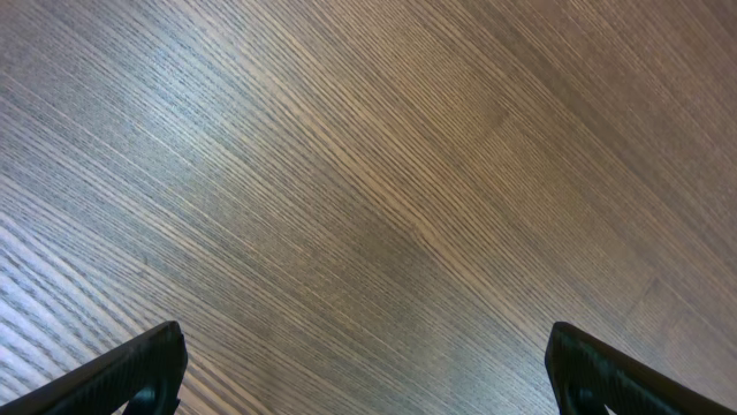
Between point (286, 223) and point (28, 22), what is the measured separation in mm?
151

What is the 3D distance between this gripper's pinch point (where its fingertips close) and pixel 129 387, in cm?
5.2

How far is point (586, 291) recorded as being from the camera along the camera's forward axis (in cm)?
25.1

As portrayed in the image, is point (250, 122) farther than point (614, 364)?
Yes

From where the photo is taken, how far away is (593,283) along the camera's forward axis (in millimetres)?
252

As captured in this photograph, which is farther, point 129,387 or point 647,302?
point 647,302

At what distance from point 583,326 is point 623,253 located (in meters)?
0.059

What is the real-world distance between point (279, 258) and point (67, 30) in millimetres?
149

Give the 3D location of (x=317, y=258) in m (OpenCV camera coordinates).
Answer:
(-0.029, 0.028, 0.206)

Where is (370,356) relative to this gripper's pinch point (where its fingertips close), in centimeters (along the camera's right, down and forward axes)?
(0.1, 5.1, 11.8)

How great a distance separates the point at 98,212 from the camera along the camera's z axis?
0.589 ft

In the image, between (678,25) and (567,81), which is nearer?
(567,81)

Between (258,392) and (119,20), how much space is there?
20.2cm

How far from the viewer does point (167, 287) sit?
18.7 cm

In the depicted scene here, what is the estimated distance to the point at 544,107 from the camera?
242 mm

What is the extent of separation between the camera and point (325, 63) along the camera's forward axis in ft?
0.679

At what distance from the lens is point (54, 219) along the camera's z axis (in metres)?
0.175

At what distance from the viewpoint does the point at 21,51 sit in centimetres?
17.2

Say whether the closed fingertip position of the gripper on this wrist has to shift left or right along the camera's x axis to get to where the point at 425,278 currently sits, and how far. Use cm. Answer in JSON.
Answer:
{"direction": "right", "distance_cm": 3.4}

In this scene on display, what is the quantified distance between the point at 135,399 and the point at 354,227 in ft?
0.461

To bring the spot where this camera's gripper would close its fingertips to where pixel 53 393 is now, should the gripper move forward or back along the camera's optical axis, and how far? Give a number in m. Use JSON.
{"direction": "back", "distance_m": 0.035}

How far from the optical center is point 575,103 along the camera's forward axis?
24.8 centimetres

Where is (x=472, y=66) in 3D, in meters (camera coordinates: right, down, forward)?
(0.063, -0.087, 0.229)

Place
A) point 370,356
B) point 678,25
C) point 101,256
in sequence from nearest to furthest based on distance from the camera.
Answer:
point 101,256
point 370,356
point 678,25

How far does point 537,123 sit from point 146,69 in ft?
0.745

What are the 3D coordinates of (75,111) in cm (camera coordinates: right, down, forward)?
(-14.1, -4.7, 17.7)

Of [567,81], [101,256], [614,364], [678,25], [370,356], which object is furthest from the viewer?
[678,25]
